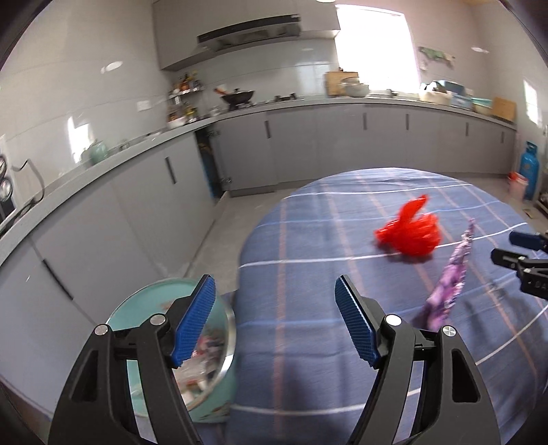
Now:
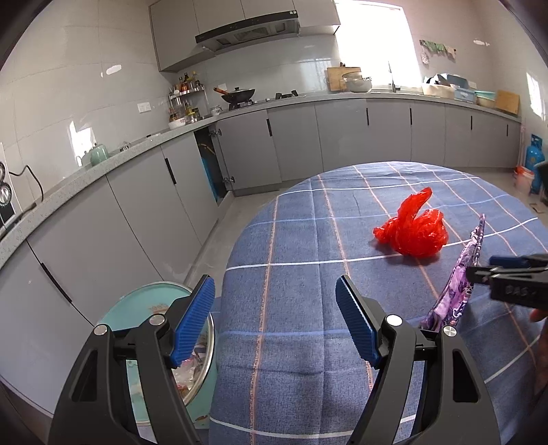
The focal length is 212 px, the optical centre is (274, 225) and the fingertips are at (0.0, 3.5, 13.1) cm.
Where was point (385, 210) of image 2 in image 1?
[384, 213]
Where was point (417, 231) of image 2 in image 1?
[413, 233]
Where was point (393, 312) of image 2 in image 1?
[391, 311]
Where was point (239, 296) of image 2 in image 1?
[256, 290]
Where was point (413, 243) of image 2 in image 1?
[410, 243]
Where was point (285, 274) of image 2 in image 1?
[297, 269]
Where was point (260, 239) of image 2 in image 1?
[271, 237]
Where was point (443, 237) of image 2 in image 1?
[437, 238]
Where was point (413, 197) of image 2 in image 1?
[410, 202]
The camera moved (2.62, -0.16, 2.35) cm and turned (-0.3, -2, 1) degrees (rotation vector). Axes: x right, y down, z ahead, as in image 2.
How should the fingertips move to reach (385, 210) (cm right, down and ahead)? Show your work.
Same point in image 1: (384, 213)
Lens distortion: too large to triangulate
Estimated depth: about 31.3 cm
Right of the camera: about 18.2 cm
Down from the camera: about -2.5 cm
Offset = (right, down, depth) - fingertips = (18.2, -2.5, 31.3) - (0.0, 3.5, 13.1) = (18.2, -6.0, 18.2) cm
Between the fingers? no
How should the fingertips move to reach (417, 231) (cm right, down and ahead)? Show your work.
Same point in image 1: (413, 233)
Lens distortion: too large to triangulate
Estimated depth: about 19.4 cm
Right of the camera: about 15.7 cm
Down from the camera: about 0.7 cm
Offset = (right, down, depth) - fingertips = (15.7, 0.7, 19.4) - (0.0, 3.5, 13.1) = (15.7, -2.8, 6.3) cm
Between the fingers? no
